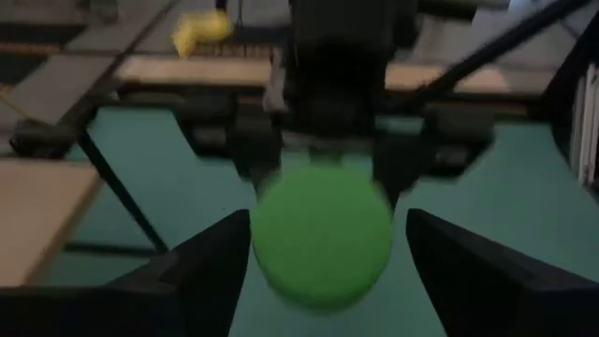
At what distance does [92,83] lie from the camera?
2033mm

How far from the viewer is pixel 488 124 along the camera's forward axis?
16.1cm

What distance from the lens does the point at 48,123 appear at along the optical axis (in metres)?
0.440

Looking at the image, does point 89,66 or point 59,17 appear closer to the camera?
point 89,66

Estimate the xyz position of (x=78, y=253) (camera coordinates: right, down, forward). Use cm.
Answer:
(-24.9, 9.1, 33.2)

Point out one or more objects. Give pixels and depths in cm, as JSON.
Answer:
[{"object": "green cap", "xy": [322, 233], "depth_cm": 9.0}]

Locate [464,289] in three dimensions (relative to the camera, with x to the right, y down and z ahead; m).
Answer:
(0.040, 0.029, 0.074)

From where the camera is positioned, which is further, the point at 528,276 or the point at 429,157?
the point at 429,157

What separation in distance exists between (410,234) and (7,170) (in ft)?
0.922

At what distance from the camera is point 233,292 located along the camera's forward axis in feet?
0.288

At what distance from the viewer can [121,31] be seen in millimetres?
2551

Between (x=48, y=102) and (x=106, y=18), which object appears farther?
(x=106, y=18)

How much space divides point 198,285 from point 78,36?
3248 millimetres

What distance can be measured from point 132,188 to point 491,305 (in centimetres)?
41.8

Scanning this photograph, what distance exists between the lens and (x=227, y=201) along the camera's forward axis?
0.377 m

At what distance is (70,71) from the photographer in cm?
213.0

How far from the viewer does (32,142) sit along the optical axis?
420mm

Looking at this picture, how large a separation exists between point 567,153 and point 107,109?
69.9 centimetres
